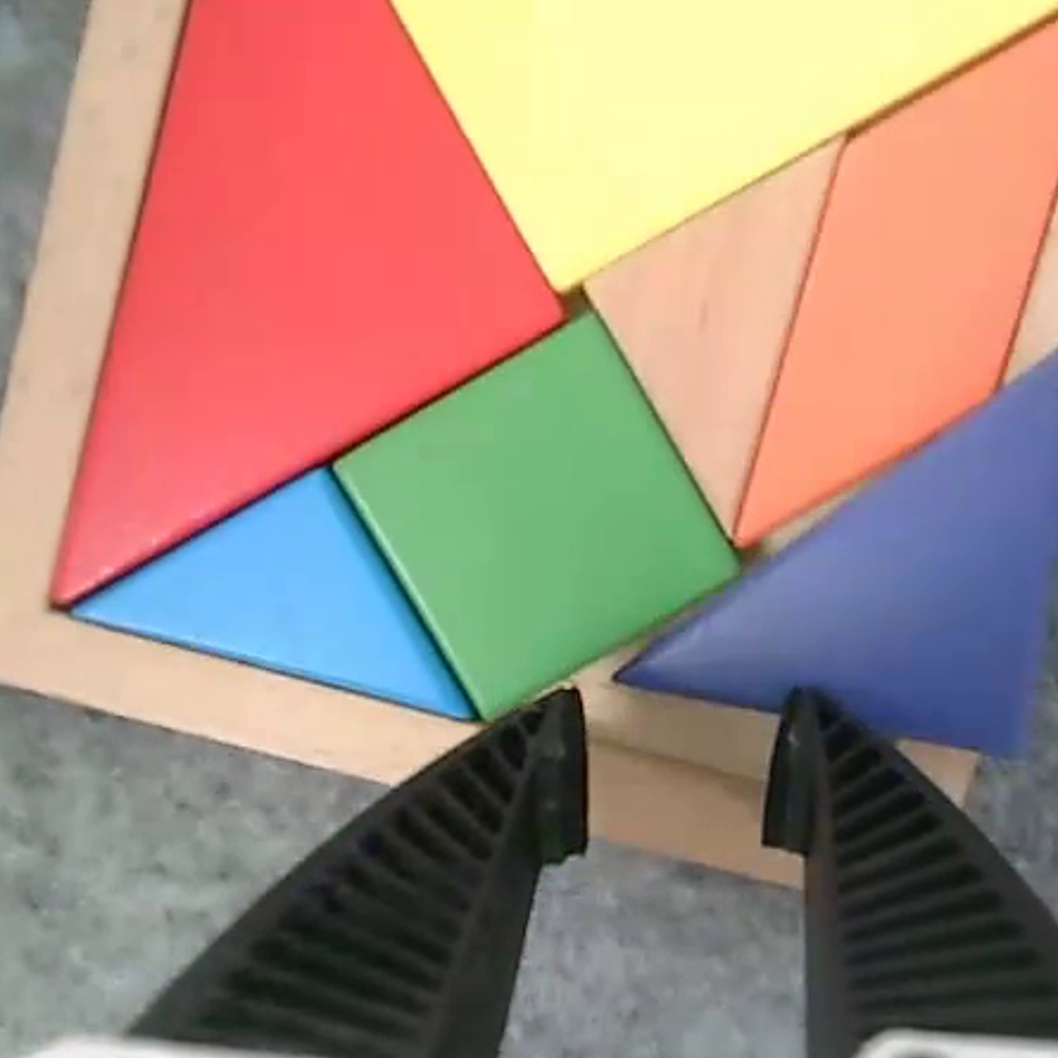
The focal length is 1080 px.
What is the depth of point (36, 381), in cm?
12.7
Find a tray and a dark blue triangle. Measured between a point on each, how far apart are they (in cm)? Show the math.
Tray: at (32, 464), depth ≈ 12.7 cm
Dark blue triangle: at (909, 583), depth ≈ 12.5 cm
Offset across the image ≈ 10.4 cm
Depth offset = 12.7 − 12.5 = 0.2 cm
Distance = √(offset across the image² + depth offset²) = √(10.4² + 0.2²) = 10.4 cm
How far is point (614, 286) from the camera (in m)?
0.125
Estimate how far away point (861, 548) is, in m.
0.125
